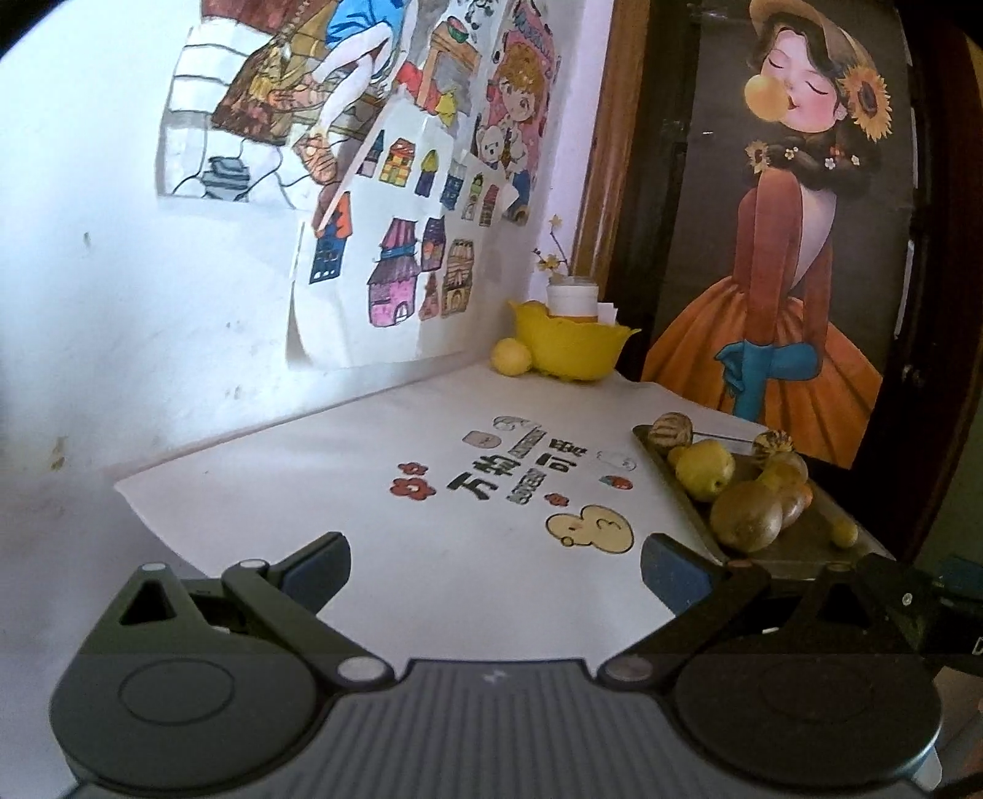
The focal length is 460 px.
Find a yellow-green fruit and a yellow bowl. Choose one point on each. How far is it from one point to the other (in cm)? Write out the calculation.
Yellow-green fruit: pixel (510, 356), depth ≈ 66.4 cm
Yellow bowl: pixel (568, 351), depth ≈ 67.8 cm
Offset in the image plane ≈ 9.0 cm
Depth offset = 67.8 − 66.4 = 1.4 cm
Distance = √(offset in the image plane² + depth offset²) = √(9.0² + 1.4²) = 9.1 cm
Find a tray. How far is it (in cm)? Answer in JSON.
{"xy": [800, 553], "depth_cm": 30.3}
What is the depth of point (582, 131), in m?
0.74
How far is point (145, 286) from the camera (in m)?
0.21
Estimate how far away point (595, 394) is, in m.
0.67
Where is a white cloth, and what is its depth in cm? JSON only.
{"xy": [459, 575], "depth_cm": 23.2}
